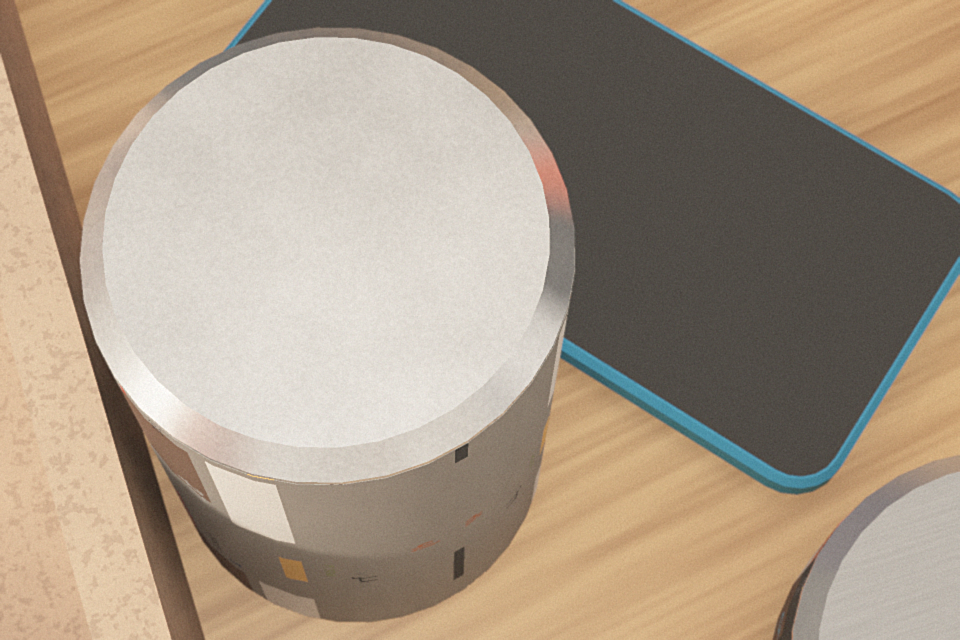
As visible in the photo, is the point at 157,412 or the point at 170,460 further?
the point at 170,460

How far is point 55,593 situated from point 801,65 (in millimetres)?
196

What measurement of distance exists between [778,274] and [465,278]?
5.06 inches

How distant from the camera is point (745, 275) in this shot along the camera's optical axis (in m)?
0.375

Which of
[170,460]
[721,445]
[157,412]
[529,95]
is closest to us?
[157,412]

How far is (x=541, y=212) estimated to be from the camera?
10.53 inches

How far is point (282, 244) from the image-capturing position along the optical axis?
0.265 m

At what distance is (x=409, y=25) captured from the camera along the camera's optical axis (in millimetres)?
394

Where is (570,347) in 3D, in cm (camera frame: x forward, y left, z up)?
(36.9, -1.9, -0.6)

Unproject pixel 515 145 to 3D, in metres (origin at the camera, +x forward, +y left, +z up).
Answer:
(0.271, -0.005, 0.026)

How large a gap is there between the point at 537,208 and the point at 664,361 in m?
0.107

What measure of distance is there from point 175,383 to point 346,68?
0.184ft

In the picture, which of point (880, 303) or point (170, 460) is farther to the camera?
point (880, 303)

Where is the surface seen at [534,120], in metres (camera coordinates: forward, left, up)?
(0.387, -0.012, 0.043)

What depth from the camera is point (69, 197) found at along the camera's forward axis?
1.229ft

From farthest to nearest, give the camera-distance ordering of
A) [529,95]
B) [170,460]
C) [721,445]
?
[529,95] → [721,445] → [170,460]

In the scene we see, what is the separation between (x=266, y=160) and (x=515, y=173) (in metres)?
0.037

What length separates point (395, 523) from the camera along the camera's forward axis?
0.283m

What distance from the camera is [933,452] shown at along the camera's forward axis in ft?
1.215

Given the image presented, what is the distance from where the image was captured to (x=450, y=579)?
1.109 ft

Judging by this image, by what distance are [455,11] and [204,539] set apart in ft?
0.427

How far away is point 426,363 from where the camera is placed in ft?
0.849
